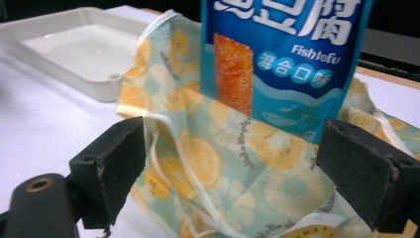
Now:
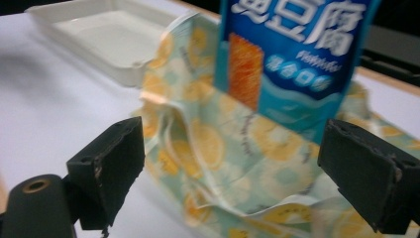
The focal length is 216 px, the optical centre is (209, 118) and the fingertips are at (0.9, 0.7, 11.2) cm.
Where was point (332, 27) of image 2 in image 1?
[326, 16]
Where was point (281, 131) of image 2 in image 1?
[282, 136]
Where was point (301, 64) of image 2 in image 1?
[295, 61]
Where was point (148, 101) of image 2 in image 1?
[128, 115]
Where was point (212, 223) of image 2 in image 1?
out of view
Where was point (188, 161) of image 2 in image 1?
[180, 180]
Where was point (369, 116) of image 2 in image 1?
[372, 110]
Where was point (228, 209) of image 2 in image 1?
[233, 235]
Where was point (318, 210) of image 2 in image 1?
[344, 229]
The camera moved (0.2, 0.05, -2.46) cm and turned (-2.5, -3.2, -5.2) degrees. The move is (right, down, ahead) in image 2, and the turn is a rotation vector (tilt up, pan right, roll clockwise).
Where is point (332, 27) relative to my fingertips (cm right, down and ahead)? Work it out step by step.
Match in image 1: (326, 16)
Lens distortion: small
Without the rotation = (326, 16) rotated by (2.5, 3.2, 5.2) degrees = (355, 13)
Parallax in x = 355 - 332 = 23 px
Pixels from centre = 355 - 209 = 146 px
Depth = (focal length * move right - pixels from centre * move ahead) / parallax = (216 * 0.2 - 146 * (-2.46)) / 23 = (43.2 - (-359.16)) / 23 = 402.36 / 23 = 17.5 cm
Right of the camera ≈ 10.1 cm
Down from the camera ≈ -7.5 cm
From the fingertips = (right, down, depth) - fingertips = (10.1, -7.5, 17.5) - (0.9, 0.7, 11.2) = (9.2, -8.2, 6.3) cm
Between the fingers? no
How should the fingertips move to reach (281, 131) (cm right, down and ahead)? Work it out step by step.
Match in image 1: (282, 136)
Lens distortion: small
Without the rotation = (282, 136) rotated by (2.5, 3.2, 5.2) degrees = (294, 134)
Parallax in x = 294 - 281 = 13 px
Pixels from centre = 294 - 209 = 85 px
Depth = (focal length * move right - pixels from centre * move ahead) / parallax = (216 * 0.2 - 85 * (-2.46)) / 13 = (43.2 - (-209.1)) / 13 = 252.3 / 13 = 19.4 cm
Right of the camera = (x - centre x) * depth / focal length = (281 - 209) * 19.4 / 216 = 6.5 cm
Down from the camera = (y - centre y) * depth / focal length = (131 - 118) * 19.4 / 216 = 1.2 cm
From the fingertips = (right, down, depth) - fingertips = (6.5, 1.2, 19.4) - (0.9, 0.7, 11.2) = (5.6, 0.5, 8.2) cm
Between the fingers? no
